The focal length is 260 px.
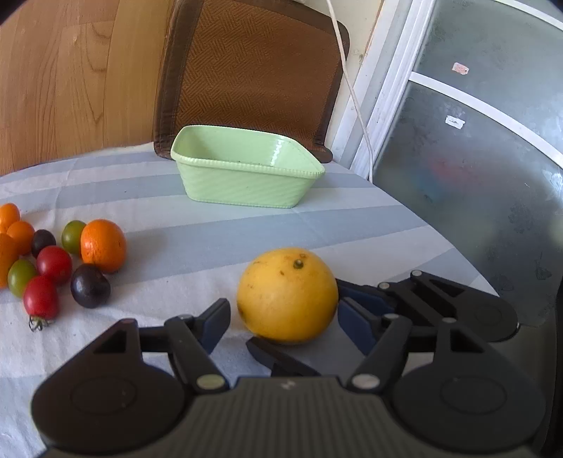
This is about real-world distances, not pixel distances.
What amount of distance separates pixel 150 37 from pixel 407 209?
20.49 inches

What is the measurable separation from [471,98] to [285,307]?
52.1 cm

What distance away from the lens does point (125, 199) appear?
0.800ft

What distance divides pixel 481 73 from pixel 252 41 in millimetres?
434

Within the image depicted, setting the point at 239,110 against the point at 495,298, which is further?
the point at 239,110

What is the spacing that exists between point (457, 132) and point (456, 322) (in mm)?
485

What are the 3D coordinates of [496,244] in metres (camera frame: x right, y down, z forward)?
(0.400, 0.004, 0.386)

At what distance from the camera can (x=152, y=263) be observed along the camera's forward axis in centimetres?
18.7

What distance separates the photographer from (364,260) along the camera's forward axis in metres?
0.27

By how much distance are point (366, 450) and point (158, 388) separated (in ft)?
0.16

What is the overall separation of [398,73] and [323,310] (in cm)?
56.4

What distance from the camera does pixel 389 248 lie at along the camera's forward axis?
302 mm

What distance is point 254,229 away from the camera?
0.26 m

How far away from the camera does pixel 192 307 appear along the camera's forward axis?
0.17 meters

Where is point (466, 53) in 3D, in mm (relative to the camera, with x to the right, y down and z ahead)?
(358, -379, 327)

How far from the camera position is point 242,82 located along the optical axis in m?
0.40

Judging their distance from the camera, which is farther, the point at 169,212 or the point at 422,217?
the point at 422,217

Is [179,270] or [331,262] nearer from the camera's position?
[179,270]

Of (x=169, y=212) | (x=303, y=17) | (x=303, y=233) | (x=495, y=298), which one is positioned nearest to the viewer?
(x=495, y=298)

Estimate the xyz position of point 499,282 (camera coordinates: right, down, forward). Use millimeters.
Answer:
(419, 78, 389)

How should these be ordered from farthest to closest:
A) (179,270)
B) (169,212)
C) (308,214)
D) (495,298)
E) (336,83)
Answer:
(336,83) > (308,214) > (169,212) > (179,270) > (495,298)

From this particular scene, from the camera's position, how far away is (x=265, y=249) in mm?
239

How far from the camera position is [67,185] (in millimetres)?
237
